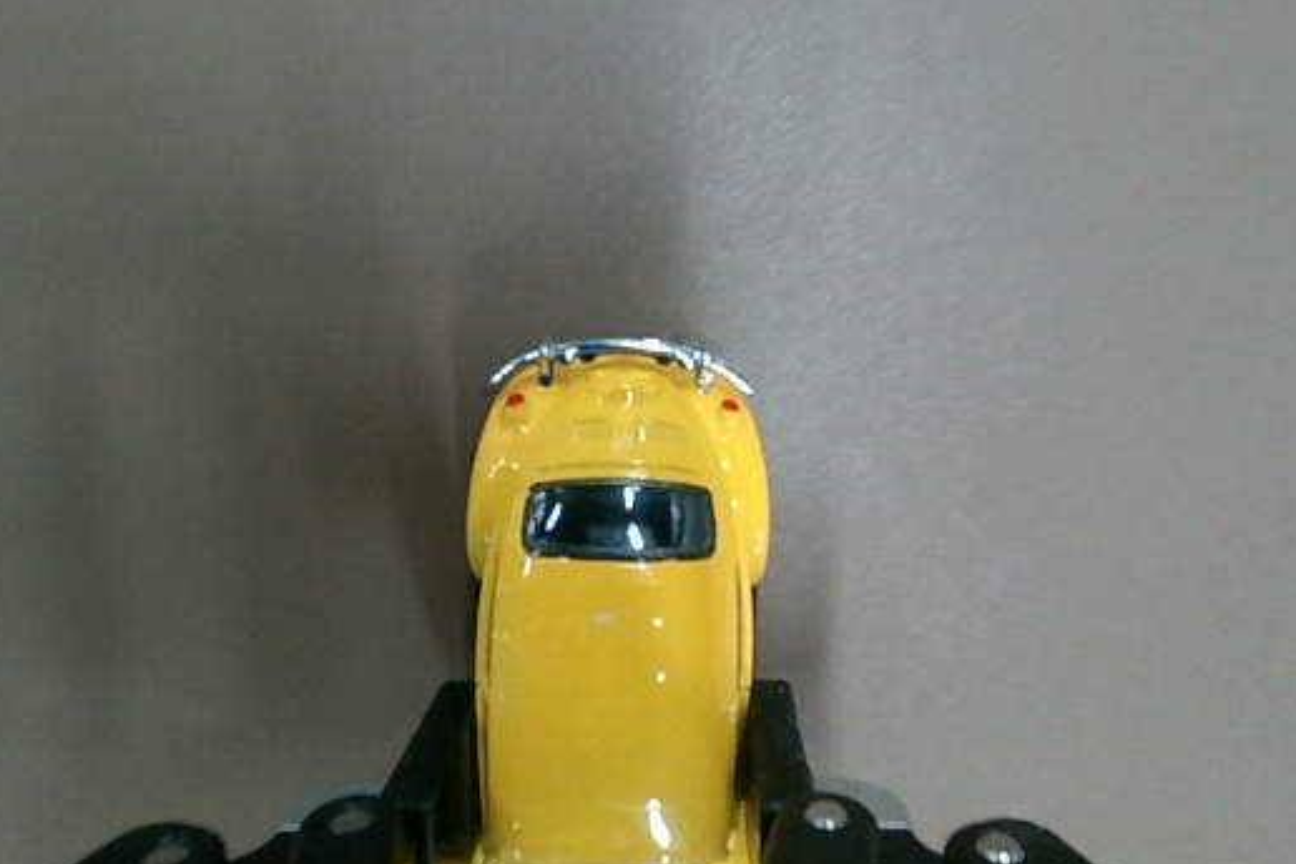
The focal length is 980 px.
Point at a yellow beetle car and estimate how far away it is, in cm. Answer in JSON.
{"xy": [619, 521], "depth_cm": 13.3}
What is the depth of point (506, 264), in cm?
15.8
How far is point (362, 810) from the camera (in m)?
0.118
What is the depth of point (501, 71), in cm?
15.5
